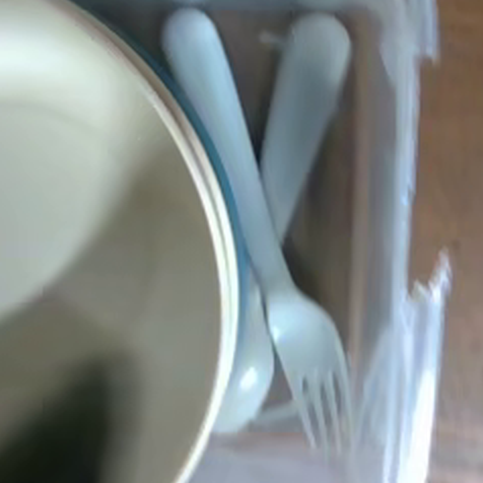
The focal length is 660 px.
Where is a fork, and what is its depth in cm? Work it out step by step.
Pixel: (305, 333)
Edges: (183, 8), (344, 446)
Apparent size = √((344 - 183)² + (446 - 8)²) = 467 px
Physical size ≈ 17.4 cm
Distance from the camera = focal length · physical size / apparent size = 660 · 17.4 / 467 = 24.6 cm
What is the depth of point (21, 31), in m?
0.189
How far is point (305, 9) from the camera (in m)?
0.234
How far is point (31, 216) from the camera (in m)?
0.218
